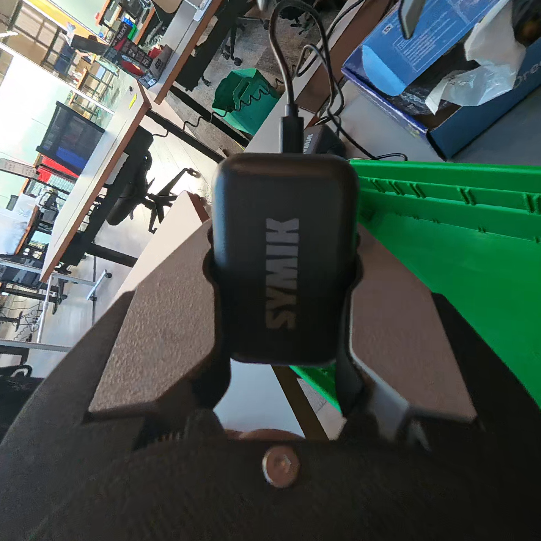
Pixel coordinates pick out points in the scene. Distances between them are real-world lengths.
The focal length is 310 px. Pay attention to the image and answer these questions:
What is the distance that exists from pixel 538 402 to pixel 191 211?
586 mm

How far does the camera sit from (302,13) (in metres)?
2.00

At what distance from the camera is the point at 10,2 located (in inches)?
185.93

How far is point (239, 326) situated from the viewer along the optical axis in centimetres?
10.5

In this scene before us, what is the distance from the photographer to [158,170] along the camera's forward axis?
3.34m

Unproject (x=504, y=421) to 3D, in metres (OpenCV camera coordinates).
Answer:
(0.046, 0.029, 0.059)

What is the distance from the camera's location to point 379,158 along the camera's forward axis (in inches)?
16.09

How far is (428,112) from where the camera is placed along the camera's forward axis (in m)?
0.32

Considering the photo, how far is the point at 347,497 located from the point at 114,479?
0.120ft

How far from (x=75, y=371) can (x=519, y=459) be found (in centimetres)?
9.0

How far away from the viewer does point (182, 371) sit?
0.07m

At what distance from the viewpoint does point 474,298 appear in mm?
280

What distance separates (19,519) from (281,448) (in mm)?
41

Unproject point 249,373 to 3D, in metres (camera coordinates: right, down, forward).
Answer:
(-0.023, 0.115, 0.359)

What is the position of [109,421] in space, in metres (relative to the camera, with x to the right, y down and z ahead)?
(-0.031, 0.029, 0.064)

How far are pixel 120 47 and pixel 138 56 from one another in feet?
0.27

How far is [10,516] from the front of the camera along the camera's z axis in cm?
5.2
